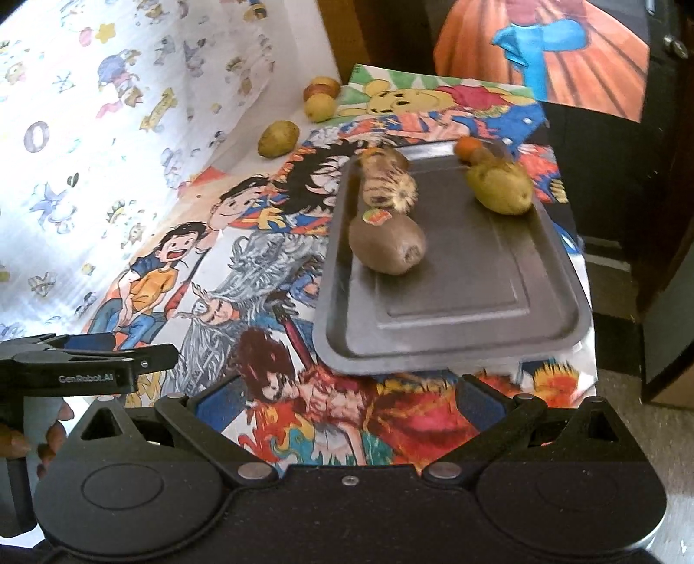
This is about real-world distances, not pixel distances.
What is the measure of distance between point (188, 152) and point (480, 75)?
2.386ft

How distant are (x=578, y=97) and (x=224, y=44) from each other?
81.9cm

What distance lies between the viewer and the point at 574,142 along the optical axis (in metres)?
0.666

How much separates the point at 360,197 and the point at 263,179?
172 millimetres

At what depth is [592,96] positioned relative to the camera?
53.1cm

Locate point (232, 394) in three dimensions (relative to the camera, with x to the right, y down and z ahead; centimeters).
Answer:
(-4.4, 3.6, 11.2)

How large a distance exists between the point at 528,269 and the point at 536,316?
46mm

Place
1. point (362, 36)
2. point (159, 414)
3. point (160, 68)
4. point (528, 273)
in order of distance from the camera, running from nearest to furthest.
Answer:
point (159, 414) < point (528, 273) < point (160, 68) < point (362, 36)

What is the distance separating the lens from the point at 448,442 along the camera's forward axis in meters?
0.173

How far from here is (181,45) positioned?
0.295 metres

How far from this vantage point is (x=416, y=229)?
24.3 centimetres

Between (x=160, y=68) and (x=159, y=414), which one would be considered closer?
(x=159, y=414)

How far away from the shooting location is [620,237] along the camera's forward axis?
2.661 feet

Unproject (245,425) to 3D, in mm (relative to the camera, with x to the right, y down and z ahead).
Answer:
(-71, 85, 198)

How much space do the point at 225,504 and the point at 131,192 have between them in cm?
40.5

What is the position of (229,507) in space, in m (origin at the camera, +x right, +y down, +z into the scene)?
(-0.020, 0.034, 0.042)

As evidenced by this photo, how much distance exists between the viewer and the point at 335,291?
255 millimetres

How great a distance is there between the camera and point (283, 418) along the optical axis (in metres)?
0.203

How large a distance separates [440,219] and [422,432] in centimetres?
19.6

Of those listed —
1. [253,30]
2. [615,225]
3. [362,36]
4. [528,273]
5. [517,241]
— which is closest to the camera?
[528,273]

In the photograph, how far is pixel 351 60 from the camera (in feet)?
1.831

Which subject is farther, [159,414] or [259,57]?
[259,57]
